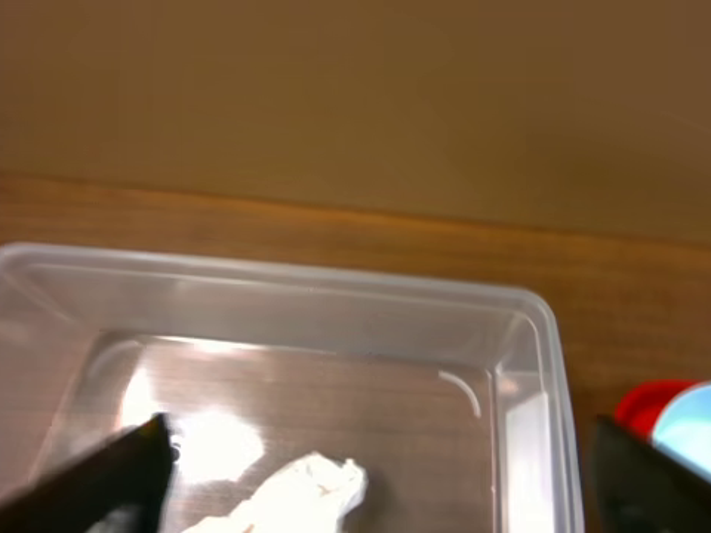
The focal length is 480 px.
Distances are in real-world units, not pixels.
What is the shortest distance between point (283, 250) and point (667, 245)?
0.310 metres

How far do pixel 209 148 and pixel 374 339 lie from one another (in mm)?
185

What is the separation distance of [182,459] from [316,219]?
0.654 feet

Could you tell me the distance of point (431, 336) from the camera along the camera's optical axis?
11.69 inches

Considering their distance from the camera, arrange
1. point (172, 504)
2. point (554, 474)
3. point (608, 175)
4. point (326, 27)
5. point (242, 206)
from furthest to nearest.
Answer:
point (242, 206) > point (608, 175) > point (172, 504) > point (326, 27) > point (554, 474)

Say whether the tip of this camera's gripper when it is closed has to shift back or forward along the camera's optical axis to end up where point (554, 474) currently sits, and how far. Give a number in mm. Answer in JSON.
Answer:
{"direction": "forward", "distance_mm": 118}

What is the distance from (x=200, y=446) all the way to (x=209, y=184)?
0.203 meters

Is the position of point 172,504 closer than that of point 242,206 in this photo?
Yes

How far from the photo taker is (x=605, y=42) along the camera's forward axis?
0.792 feet

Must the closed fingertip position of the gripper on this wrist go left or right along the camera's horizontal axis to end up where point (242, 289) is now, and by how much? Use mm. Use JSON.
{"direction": "left", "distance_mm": 69}

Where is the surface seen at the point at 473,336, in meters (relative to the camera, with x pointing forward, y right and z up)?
(0.288, 0.072, -0.043)

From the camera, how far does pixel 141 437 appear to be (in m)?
0.083

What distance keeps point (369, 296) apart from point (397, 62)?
0.133m

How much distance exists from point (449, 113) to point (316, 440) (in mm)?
223

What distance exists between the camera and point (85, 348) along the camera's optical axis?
1.128 feet

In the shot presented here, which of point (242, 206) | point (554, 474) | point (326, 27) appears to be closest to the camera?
point (554, 474)

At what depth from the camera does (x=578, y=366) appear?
12.89 inches

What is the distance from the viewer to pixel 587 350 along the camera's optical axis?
0.333m

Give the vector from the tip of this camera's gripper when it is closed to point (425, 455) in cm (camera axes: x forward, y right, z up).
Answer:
(20.5, 4.0, -8.5)

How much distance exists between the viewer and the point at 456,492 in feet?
0.946

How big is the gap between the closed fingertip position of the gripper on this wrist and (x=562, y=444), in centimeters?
15.4

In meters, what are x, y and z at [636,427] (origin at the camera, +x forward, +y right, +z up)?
(0.303, 0.185, -0.106)

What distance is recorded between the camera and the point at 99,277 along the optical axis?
28.7 centimetres

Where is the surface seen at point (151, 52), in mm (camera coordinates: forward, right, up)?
(290, -120, 126)

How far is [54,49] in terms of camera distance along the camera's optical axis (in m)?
0.299

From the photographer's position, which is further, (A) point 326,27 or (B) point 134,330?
(B) point 134,330

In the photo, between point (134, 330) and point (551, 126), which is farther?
point (134, 330)
